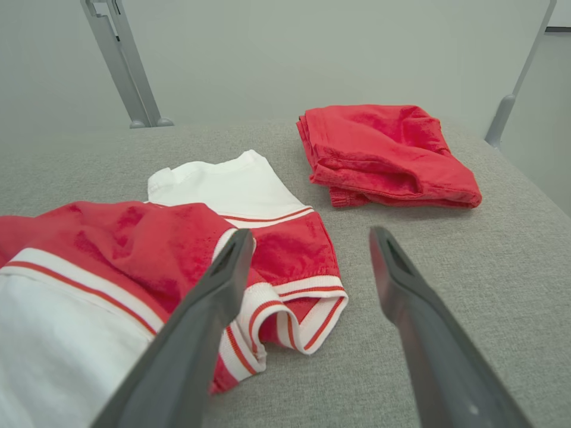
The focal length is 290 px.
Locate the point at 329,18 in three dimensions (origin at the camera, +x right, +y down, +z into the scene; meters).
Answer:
(0.097, -0.429, 0.627)

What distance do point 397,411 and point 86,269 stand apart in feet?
0.633

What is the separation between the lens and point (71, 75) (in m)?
0.670

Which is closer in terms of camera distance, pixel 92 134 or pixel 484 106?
pixel 92 134

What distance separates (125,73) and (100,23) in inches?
4.08

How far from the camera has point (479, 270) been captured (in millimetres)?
224

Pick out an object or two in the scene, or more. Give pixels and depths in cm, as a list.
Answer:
- garment [126, 238]: 18.5 cm

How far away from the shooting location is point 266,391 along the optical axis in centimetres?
17.5

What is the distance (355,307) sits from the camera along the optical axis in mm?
207

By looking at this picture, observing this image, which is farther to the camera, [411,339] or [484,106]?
[484,106]

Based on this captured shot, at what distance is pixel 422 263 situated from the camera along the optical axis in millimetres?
229

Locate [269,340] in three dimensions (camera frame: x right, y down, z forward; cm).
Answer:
(-0.9, 7.6, 17.7)

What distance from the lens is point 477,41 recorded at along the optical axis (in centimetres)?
67.6

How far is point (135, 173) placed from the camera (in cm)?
33.2

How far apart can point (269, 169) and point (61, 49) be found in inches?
25.22

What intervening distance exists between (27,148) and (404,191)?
0.487m

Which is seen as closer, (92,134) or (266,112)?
(92,134)

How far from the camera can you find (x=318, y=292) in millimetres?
200
